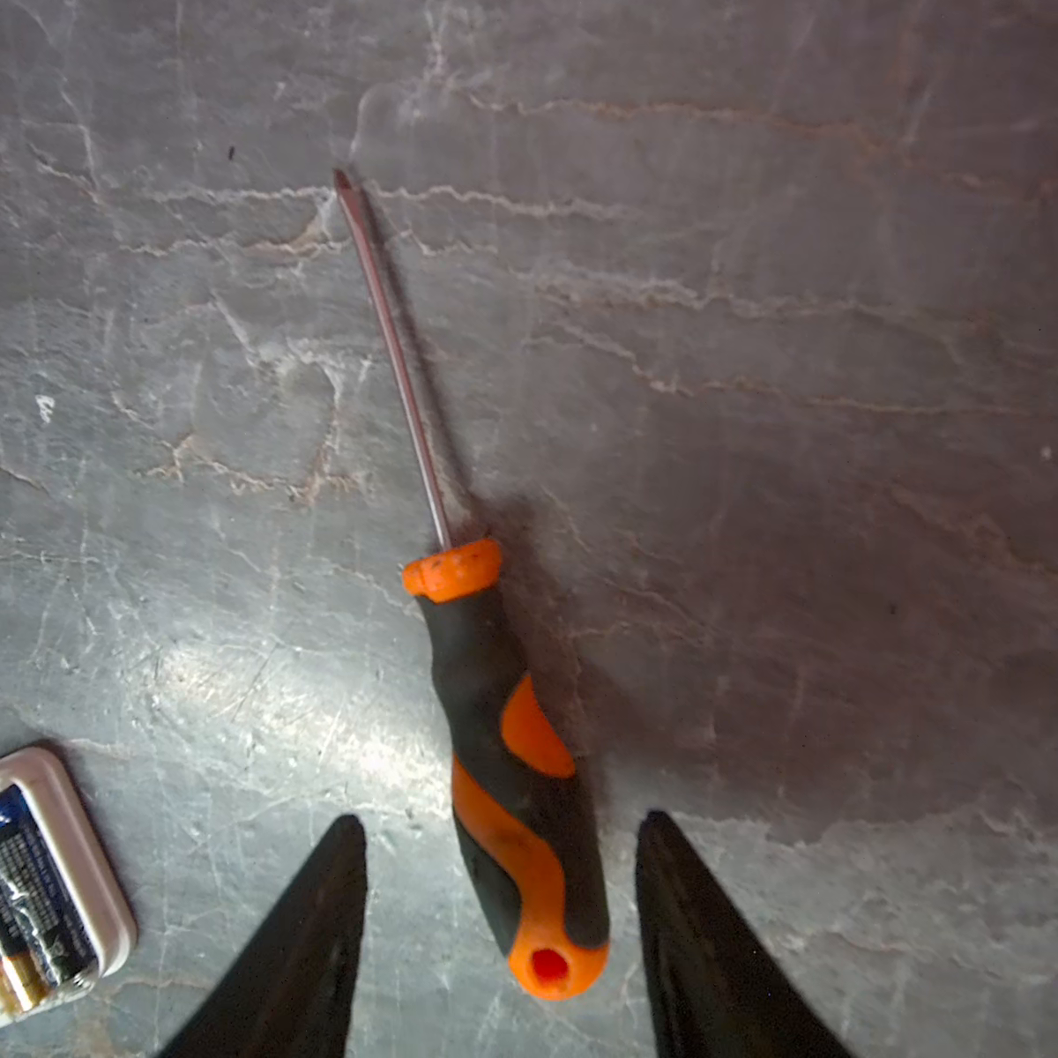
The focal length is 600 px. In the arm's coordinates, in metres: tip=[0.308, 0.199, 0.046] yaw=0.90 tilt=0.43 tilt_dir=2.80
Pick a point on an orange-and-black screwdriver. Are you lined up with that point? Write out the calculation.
Orange-and-black screwdriver: at (504, 761)
Spot straight below the gripper: (494, 815)
Offset right in the picture ≈ 0.002 m
Offset up in the picture ≈ 0.008 m
Picture right, in the arm's axes = (cos(yaw), sin(yaw)) = (cos(0.90), sin(0.90)) = (0.622, 0.783)
Picture up, in the arm's axes = (-sin(yaw), cos(yaw)) = (-0.783, 0.622)
Move = offset right × picture right + offset up × picture up = 0.002 × (0.622, 0.783) + 0.008 × (-0.783, 0.622) = (-0.005, 0.007) m
Goal = tip + move = (0.308, 0.199) + (-0.005, 0.007) = (0.303, 0.206) m
Distance to move = √((-0.005)² + 0.007²) = 0.009 m
Lined up (within 0.02 m)? 0.009 < 0.02, so yes
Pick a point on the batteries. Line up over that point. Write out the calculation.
Batteries: at (15, 902)
Spot straight below the gripper: (494, 815)
Offset right in the picture ≈ -0.109 m
Offset up in the picture ≈ -0.033 m
Picture right, in the arm's axes = (cos(yaw), sin(yaw)) = (cos(0.90), sin(0.90)) = (0.622, 0.783)
Picture up, in the arm's axes = (-sin(yaw), cos(yaw)) = (-0.783, 0.622)
Move = offset right × picture right + offset up × picture up = -0.109 × (0.622, 0.783) + (-0.033) × (-0.783, 0.622) = (-0.042, -0.106) m
Goal = tip + move = (0.308, 0.199) + (-0.042, -0.106) = (0.266, 0.093) m
Distance to move = √((-0.042)² + (-0.106)²) = 0.114 m
Already lined up (within 0.02 m)? 0.114 ≥ 0.02, so no
